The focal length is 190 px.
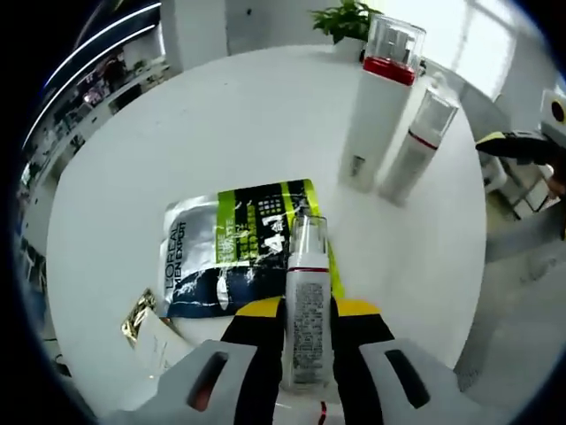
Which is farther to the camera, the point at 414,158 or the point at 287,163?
the point at 287,163

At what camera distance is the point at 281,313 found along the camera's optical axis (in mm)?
96

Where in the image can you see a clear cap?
[436,117]

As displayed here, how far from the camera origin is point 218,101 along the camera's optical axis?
0.995 feet

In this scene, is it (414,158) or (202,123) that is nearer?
(414,158)

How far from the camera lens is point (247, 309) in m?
0.088

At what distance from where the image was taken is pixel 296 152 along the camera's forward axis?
8.52 inches

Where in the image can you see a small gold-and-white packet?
(150, 328)

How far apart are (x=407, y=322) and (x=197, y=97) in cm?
54.3

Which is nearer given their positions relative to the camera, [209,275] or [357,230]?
[209,275]

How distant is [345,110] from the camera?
0.290 metres

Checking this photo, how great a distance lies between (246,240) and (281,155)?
0.369 feet

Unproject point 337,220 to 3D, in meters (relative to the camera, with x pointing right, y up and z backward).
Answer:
(0.034, -0.002, -0.170)

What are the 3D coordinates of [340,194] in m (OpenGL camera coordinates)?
(0.041, 0.024, -0.186)

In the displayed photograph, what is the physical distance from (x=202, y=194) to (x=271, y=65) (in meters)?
0.568

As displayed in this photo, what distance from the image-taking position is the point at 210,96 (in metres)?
0.325

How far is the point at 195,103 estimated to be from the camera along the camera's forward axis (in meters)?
0.310

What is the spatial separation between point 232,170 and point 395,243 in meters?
0.188

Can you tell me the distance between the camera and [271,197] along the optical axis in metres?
0.177
